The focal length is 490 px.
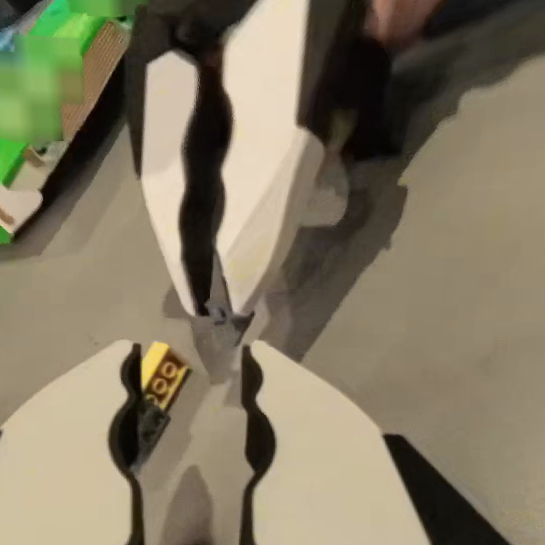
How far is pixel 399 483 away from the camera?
3.24 inches

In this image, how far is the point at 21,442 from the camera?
8.0 centimetres

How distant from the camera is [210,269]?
0.18 meters

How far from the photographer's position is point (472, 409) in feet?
0.49

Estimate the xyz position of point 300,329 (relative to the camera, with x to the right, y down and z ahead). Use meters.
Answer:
(0.009, 0.025, 0.198)

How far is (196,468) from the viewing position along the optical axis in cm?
17.6

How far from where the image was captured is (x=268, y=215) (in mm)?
155

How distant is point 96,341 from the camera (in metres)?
0.26

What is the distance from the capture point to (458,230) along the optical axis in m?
0.20

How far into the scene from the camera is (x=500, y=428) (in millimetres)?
144
